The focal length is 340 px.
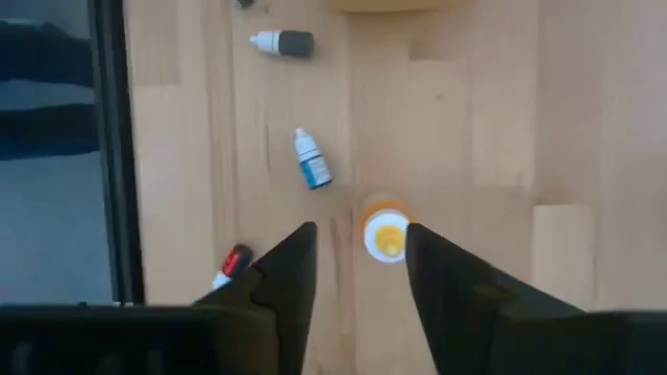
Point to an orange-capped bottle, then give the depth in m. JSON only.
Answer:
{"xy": [386, 236], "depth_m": 0.171}

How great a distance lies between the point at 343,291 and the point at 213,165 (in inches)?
5.99

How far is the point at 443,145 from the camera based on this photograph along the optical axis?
0.26 meters

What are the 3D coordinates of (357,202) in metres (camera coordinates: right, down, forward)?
(0.020, 0.013, 0.274)

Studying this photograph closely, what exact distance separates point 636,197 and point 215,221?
332 mm

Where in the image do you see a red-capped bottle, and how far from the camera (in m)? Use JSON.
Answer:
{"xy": [230, 264], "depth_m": 0.272}

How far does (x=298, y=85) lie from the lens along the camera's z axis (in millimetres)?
272

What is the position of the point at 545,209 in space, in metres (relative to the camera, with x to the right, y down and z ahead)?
(0.165, 0.018, 0.259)

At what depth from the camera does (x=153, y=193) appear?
293 millimetres

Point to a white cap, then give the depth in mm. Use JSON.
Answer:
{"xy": [266, 42], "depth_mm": 257}

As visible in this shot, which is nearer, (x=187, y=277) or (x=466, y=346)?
(x=466, y=346)

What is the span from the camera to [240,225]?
0.940ft

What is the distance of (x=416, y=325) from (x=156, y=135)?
27.1cm

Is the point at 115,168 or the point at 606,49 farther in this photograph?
the point at 115,168

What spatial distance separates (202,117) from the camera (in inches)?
11.13

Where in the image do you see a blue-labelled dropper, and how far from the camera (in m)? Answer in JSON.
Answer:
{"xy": [311, 165], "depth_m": 0.257}

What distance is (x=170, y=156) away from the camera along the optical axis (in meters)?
0.29

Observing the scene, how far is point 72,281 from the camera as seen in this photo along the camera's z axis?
1256 millimetres

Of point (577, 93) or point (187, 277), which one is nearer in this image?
point (577, 93)

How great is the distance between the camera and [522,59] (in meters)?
0.25

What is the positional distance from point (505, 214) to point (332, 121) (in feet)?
0.51
